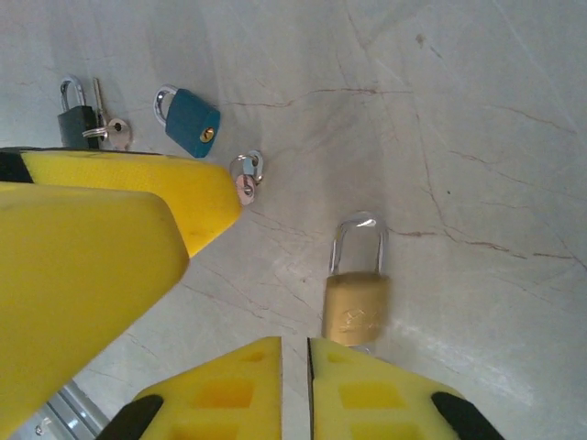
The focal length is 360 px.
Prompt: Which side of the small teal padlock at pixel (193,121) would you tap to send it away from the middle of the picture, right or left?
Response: right

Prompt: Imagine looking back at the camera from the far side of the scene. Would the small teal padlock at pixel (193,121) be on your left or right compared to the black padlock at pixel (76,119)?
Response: left

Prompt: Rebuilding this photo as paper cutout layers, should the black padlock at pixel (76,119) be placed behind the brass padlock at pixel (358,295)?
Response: yes

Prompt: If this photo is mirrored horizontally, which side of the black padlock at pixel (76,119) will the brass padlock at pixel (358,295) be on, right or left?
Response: left

